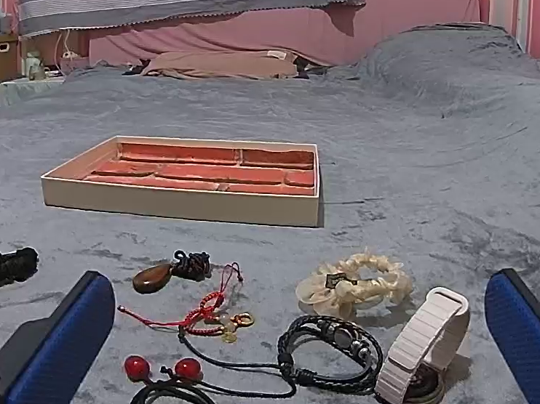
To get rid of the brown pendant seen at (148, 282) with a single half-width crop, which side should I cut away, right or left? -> left
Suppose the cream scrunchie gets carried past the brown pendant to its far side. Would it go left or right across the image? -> left
